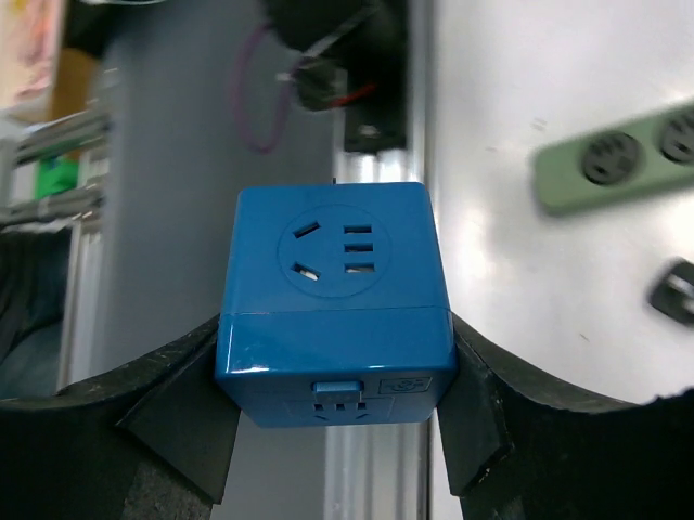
Input: in the photo, does the strip have to go down or up to get to the plug?
Output: down
Input: Is the plug narrow enough to fit in a gripper that opens to 130 millimetres?
Output: yes
Input: What depth direction, closer to the camera or farther from it, takes the strip to the plug?
Output: closer
Input: Someone wants to drag the plug to the strip. Do they drag it right or left in the picture?
Output: right
